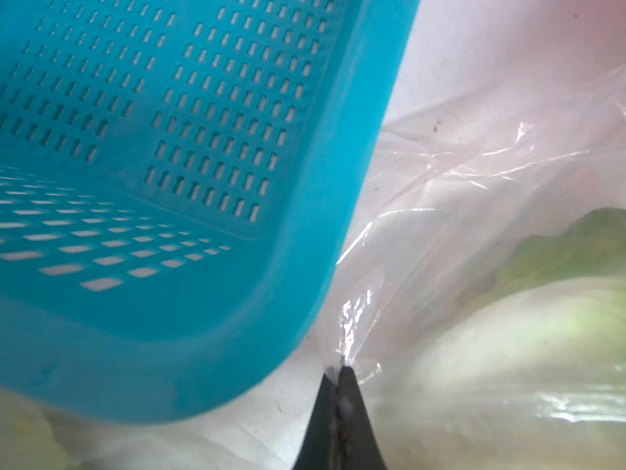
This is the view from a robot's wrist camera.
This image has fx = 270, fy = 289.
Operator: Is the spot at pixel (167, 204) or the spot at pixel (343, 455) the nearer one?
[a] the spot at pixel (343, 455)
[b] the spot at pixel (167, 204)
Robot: a
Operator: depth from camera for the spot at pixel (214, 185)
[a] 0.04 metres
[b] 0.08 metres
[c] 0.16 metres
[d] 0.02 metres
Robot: c
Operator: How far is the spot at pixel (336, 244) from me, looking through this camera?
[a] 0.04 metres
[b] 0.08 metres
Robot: b
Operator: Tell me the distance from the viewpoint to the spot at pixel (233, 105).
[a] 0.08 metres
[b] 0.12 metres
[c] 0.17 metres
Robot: c
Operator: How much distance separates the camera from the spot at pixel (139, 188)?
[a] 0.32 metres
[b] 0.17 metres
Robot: b
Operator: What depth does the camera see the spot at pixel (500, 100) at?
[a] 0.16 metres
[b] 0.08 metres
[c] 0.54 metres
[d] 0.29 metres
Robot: a
